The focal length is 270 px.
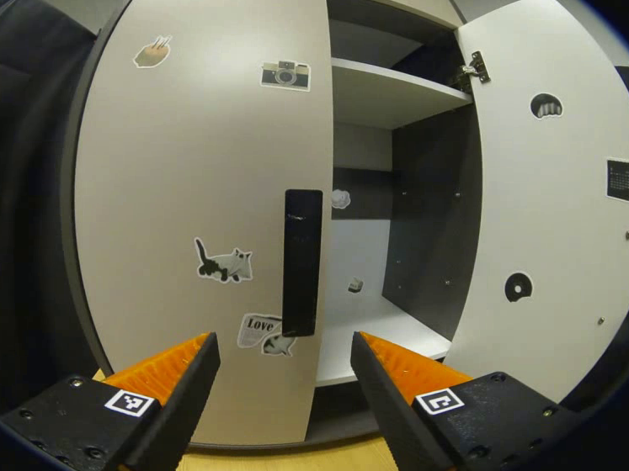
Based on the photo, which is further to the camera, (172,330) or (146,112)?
(172,330)

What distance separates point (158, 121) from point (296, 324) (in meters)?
0.250

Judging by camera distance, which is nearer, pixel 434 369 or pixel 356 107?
pixel 434 369

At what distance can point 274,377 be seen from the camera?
0.934 ft

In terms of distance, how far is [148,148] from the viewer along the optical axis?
200mm

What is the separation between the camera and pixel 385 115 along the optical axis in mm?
456

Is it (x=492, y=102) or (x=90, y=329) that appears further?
(x=492, y=102)

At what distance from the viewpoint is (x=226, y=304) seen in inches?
9.78

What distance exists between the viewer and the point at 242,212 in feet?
0.774

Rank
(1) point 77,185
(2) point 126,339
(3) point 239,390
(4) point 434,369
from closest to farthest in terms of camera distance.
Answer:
(4) point 434,369 → (1) point 77,185 → (2) point 126,339 → (3) point 239,390

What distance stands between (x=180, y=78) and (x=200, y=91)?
0.028 m

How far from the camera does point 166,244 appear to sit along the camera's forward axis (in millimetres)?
222

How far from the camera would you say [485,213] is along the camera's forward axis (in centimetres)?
32.8

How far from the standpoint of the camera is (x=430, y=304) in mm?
449

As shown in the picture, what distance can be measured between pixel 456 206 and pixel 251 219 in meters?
0.326

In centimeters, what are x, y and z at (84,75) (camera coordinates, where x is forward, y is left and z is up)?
(15.1, 23.4, 18.7)

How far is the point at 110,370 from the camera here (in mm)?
224

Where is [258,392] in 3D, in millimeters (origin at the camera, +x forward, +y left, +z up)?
(285, 65, -230)

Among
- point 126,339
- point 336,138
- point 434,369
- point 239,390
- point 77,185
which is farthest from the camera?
point 336,138

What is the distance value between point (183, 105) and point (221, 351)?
0.289 metres

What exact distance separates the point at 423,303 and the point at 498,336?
7.58 inches

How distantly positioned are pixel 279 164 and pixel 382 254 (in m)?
0.440

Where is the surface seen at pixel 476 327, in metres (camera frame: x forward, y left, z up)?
(0.330, -0.244, -0.158)
